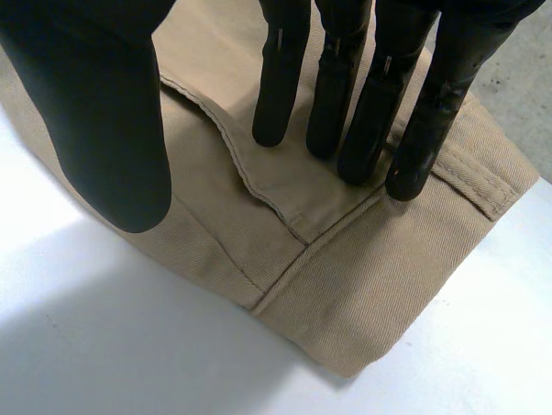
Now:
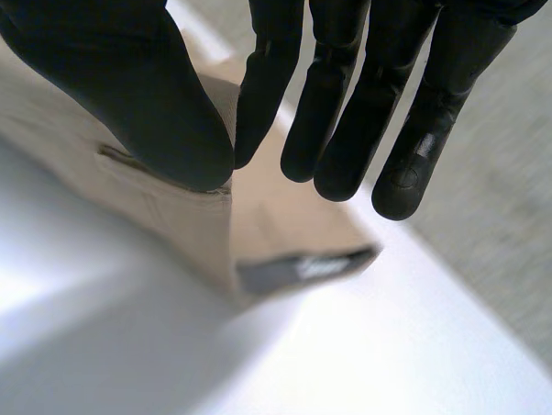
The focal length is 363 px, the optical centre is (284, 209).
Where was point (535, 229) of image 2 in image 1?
out of view
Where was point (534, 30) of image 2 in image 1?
out of view
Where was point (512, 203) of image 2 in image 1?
out of view
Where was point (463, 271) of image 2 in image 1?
out of view
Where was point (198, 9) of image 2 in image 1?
out of view
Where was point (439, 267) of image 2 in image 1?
[546, 184]
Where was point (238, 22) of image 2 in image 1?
out of view
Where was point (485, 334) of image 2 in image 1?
out of view
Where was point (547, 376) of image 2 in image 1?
out of view
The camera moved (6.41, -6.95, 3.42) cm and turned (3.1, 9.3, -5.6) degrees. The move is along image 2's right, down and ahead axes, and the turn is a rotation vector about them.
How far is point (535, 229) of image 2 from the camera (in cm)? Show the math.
Same point in image 1: out of view, so can't triangulate
Estimated depth ~ 56.6 cm
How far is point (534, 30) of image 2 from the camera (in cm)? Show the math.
Same point in image 1: out of view, so can't triangulate
Estimated depth ~ 52.0 cm
